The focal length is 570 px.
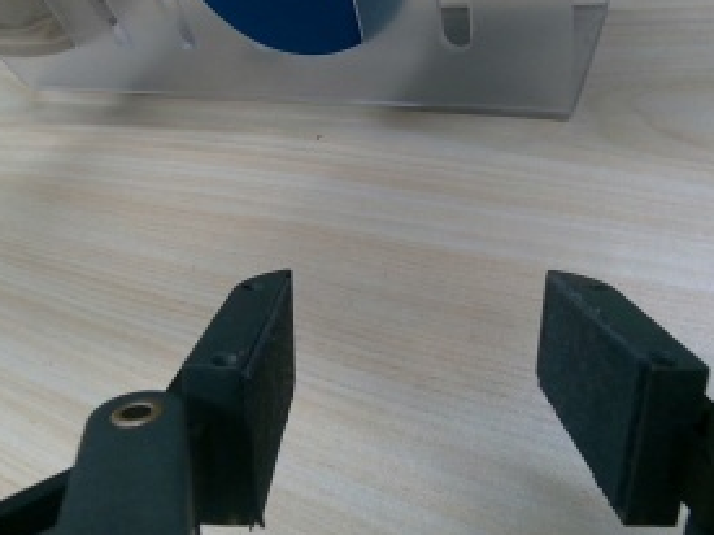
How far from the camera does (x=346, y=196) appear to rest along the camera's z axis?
0.198 m

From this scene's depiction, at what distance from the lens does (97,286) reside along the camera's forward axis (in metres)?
0.210

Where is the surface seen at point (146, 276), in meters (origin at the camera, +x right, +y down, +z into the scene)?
(-0.076, 0.003, 0.205)

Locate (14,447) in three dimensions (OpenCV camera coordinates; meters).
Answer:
(-0.107, 0.057, 0.177)

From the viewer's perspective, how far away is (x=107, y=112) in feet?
0.927

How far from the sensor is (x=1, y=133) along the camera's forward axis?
30.5 centimetres

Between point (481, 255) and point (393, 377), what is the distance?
4.5 centimetres

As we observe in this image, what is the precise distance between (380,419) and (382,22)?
12.7 centimetres

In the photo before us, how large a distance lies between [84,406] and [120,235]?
2.85 inches

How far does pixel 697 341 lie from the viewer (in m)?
0.133

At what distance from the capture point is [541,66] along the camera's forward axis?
0.176 meters

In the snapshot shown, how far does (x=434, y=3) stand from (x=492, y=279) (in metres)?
0.087

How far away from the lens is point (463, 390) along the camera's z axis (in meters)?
0.144

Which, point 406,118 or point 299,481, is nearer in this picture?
point 299,481

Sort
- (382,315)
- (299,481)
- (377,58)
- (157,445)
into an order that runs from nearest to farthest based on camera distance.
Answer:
1. (157,445)
2. (299,481)
3. (382,315)
4. (377,58)

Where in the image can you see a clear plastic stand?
[497,55]

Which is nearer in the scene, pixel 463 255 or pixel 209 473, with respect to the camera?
pixel 209 473

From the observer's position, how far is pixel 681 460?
0.235ft
